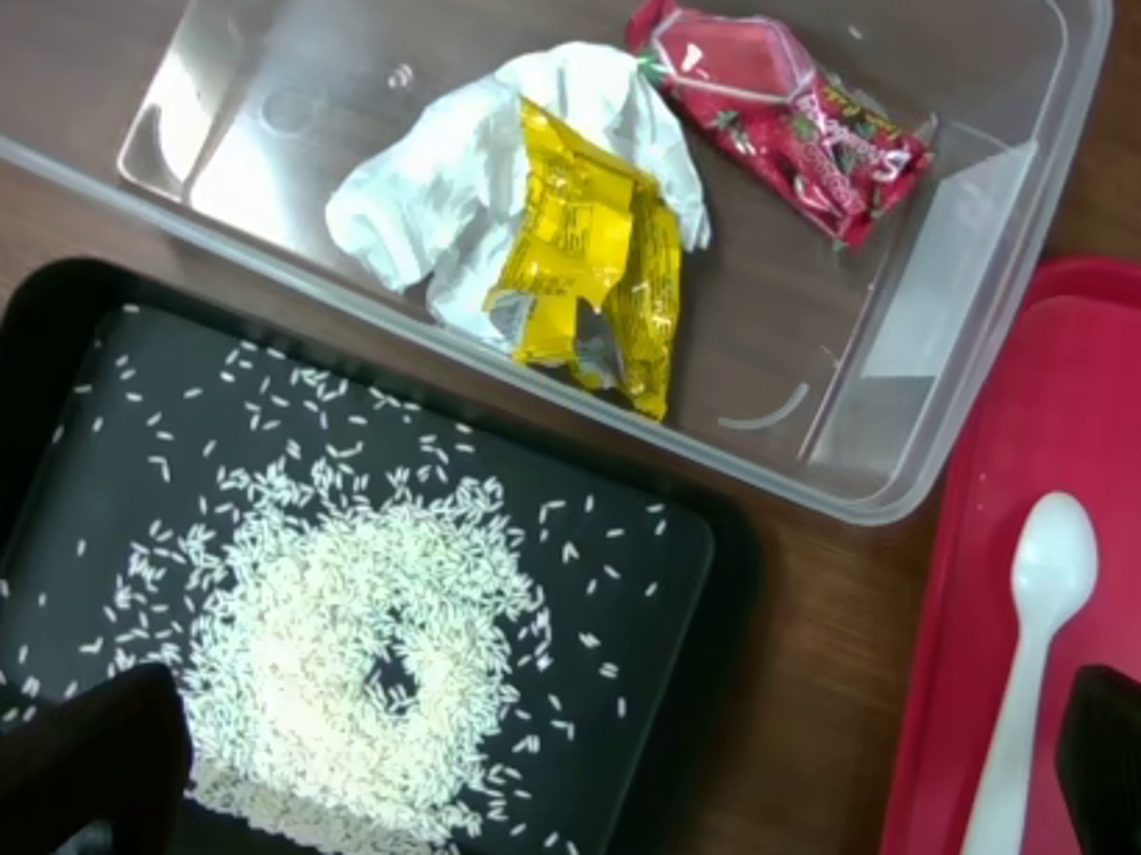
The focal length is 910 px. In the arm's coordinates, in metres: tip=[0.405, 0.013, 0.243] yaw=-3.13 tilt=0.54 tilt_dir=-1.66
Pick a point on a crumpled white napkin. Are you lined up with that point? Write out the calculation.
Crumpled white napkin: at (446, 182)
Where the gripper would land: (584, 530)
Error right in the image ≈ -0.052 m
Error up in the image ≈ 0.124 m
Image right, in the arm's axes = (cos(yaw), sin(yaw)) = (cos(-3.13), sin(-3.13)) = (-1.000, -0.012)
Image up, in the arm's axes = (-sin(yaw), cos(yaw)) = (0.012, -1.000)
Move = error right · image right + error up · image up = -0.052 · (-1.000, -0.012) + 0.124 · (0.012, -1.000) = (0.053, -0.123) m
Target = tip + move = (0.405, 0.013) + (0.053, -0.123) = (0.458, -0.110) m
Distance to move = √(0.053² + (-0.123)²) = 0.134 m
Lined up (within 0.02 m)? 0.134 ≥ 0.02, so no
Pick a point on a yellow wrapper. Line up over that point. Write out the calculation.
Yellow wrapper: at (585, 265)
Where the gripper would land: (584, 530)
Error right in the image ≈ -0.002 m
Error up in the image ≈ 0.093 m
Image right, in the arm's axes = (cos(yaw), sin(yaw)) = (cos(-3.13), sin(-3.13)) = (-1.000, -0.012)
Image up, in the arm's axes = (-sin(yaw), cos(yaw)) = (0.012, -1.000)
Move = error right · image right + error up · image up = -0.002 · (-1.000, -0.012) + 0.093 · (0.012, -1.000) = (0.003, -0.093) m
Target = tip + move = (0.405, 0.013) + (0.003, -0.093) = (0.408, -0.080) m
Distance to move = √(0.003² + (-0.093)²) = 0.093 m
Lined up before the move (within 0.02 m)? 0.093 ≥ 0.02, so no
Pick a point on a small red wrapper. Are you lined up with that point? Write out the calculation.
Small red wrapper: at (783, 96)
Where the gripper would land: (584, 530)
Error right in the image ≈ 0.069 m
Error up in the image ≈ 0.160 m
Image right, in the arm's axes = (cos(yaw), sin(yaw)) = (cos(-3.13), sin(-3.13)) = (-1.000, -0.012)
Image up, in the arm's axes = (-sin(yaw), cos(yaw)) = (0.012, -1.000)
Move = error right · image right + error up · image up = 0.069 · (-1.000, -0.012) + 0.160 · (0.012, -1.000) = (-0.067, -0.161) m
Target = tip + move = (0.405, 0.013) + (-0.067, -0.161) = (0.338, -0.148) m
Distance to move = √((-0.067)² + (-0.161)²) = 0.174 m
Lined up (within 0.02 m)? 0.174 ≥ 0.02, so no
